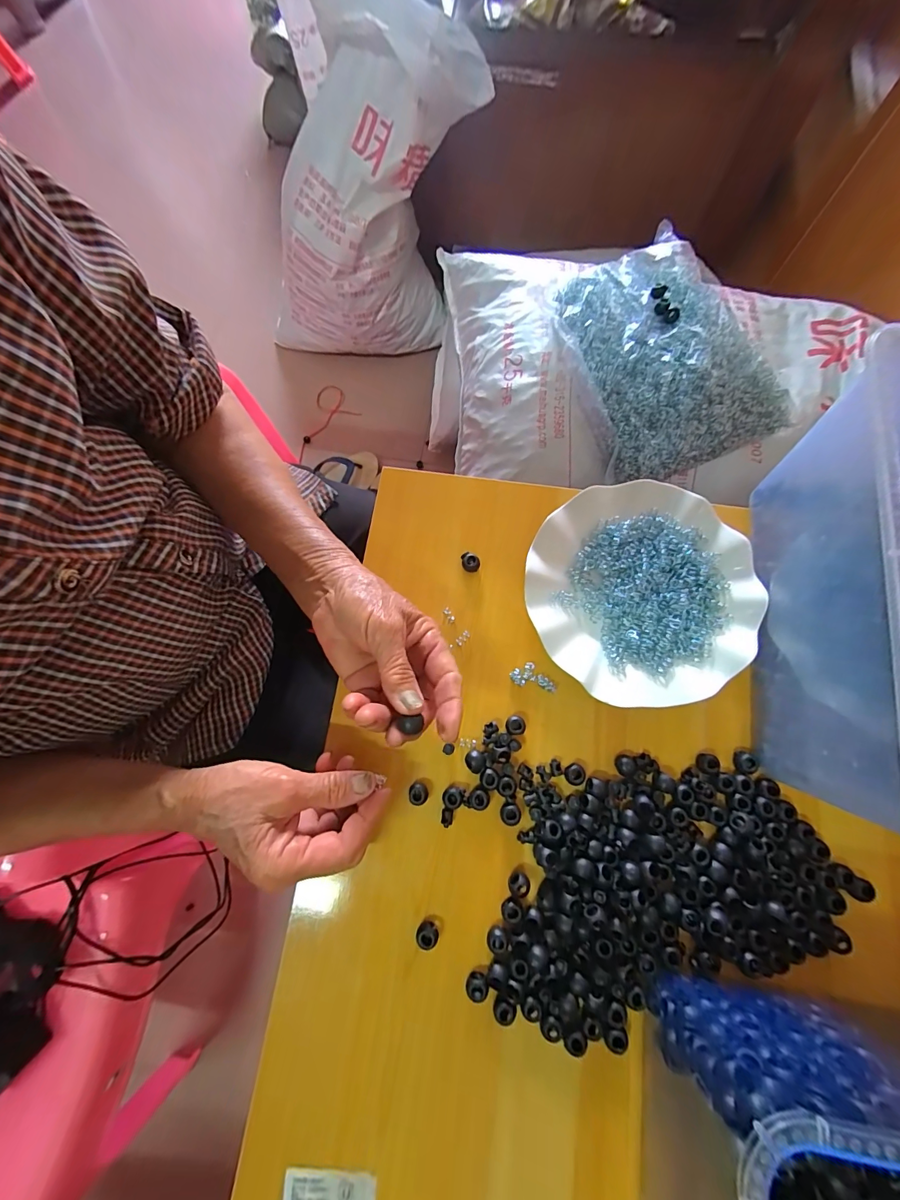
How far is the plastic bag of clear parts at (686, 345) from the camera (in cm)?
46.6
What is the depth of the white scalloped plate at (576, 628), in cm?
34.2
